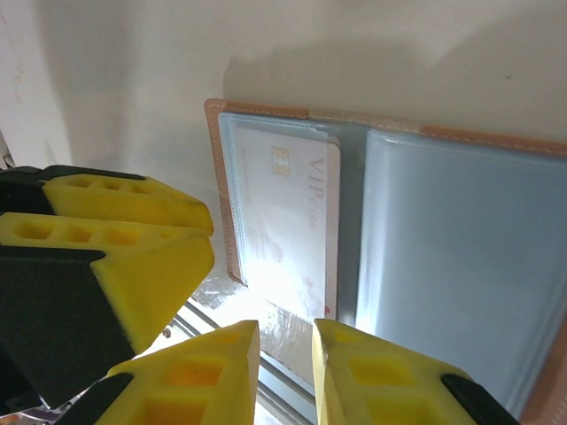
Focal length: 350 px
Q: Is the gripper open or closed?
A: Open
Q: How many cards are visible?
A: One card
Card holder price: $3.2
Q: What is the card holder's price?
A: The card holder's price is $3.2.
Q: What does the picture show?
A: Yellow and black gripper fingers are near an open brown card holder with clear plastic sleeves, one of which holds a pale VIP card, on a light surface.
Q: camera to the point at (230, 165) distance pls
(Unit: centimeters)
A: 16.2 centimetres.
